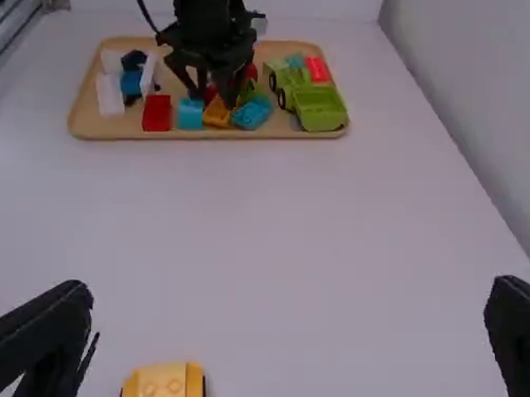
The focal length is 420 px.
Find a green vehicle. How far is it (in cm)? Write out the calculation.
Pixel: (319, 103)
Endpoints: (295, 111), (345, 105)
Apparent span = √((345 - 295)² + (111 - 105)²) = 50 px
Actual span ≈ 6.8 cm
Depth = focal length · actual span / apparent span = 420 · 6.8 / 50 = 57.1 cm
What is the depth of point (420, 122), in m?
0.633
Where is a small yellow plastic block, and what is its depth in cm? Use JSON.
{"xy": [215, 115], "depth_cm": 55.1}
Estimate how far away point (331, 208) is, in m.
0.481
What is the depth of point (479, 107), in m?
0.584
